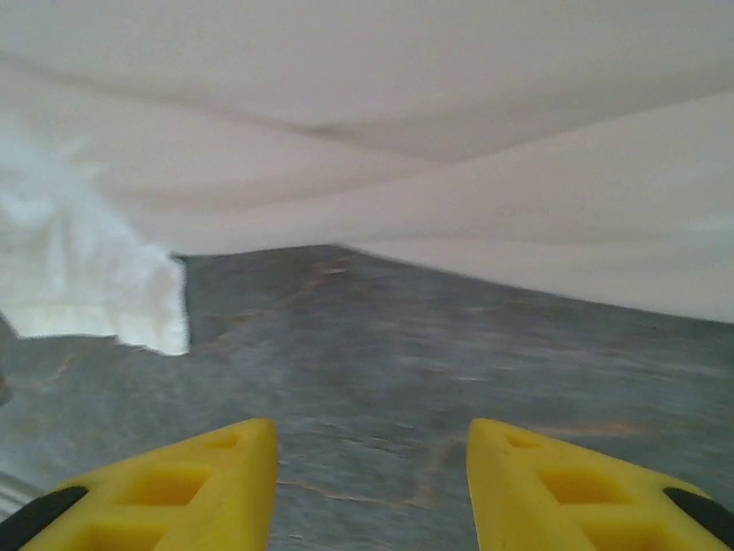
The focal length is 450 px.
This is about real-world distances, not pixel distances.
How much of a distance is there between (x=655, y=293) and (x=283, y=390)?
169mm

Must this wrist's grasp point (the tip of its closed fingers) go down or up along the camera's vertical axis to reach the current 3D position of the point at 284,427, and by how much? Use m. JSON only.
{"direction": "down", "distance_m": 0.047}

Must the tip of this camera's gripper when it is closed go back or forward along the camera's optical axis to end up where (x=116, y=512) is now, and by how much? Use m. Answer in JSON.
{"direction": "back", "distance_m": 0.035}

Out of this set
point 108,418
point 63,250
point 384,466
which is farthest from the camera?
point 108,418

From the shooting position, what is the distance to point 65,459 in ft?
1.169

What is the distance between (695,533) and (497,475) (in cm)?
2.7

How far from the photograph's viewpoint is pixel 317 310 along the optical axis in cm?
20.1

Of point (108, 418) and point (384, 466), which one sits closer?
point (384, 466)

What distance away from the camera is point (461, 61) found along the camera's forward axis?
0.468ft

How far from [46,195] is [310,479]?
0.217 metres

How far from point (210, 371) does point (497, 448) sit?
0.668 ft

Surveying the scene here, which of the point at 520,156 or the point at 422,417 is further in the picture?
the point at 422,417

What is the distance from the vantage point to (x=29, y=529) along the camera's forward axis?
0.181 ft

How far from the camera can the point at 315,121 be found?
0.557ft

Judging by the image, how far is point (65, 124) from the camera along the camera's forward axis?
0.225m

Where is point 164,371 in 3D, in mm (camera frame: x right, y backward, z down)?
(-122, -263, 59)

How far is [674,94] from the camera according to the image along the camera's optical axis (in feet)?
0.407

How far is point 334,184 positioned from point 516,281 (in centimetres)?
7.8

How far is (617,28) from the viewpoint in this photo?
124 mm

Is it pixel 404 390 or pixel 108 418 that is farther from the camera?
pixel 108 418

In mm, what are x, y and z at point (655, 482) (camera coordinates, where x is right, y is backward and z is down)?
(42, -65, 31)

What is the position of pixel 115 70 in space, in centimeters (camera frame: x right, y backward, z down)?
(-11.6, -20.1, -9.1)

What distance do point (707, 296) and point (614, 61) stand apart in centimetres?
7.7

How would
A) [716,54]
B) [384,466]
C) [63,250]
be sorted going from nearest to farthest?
[716,54]
[384,466]
[63,250]

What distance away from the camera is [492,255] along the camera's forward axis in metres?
0.160

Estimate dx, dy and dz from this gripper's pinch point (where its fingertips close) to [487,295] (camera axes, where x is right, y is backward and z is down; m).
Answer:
(0.043, -0.073, -0.026)

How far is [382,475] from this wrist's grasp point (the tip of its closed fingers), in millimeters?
143
